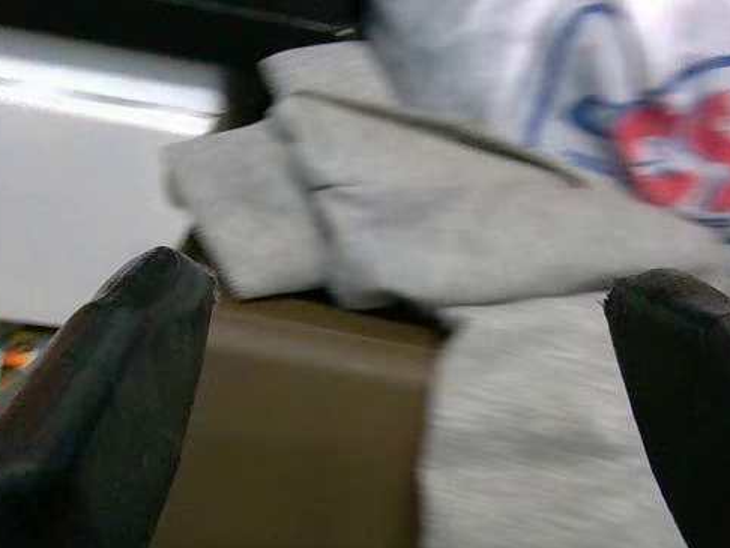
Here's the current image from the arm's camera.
| the white bag at (648,111) to the grey cloth at (481,231) straight line (mm) | 126 |
| Euclidean distance pixel (591,251) to pixel (555,116) (mm) | 99 |
| pixel (631,110) to pixel (174,386) straight line (mm) | 278 |
| the grey cloth at (481,231)/the white bag at (648,111) closer to camera | grey cloth |
| pixel (135,329) distance to camera (mm) | 71 |
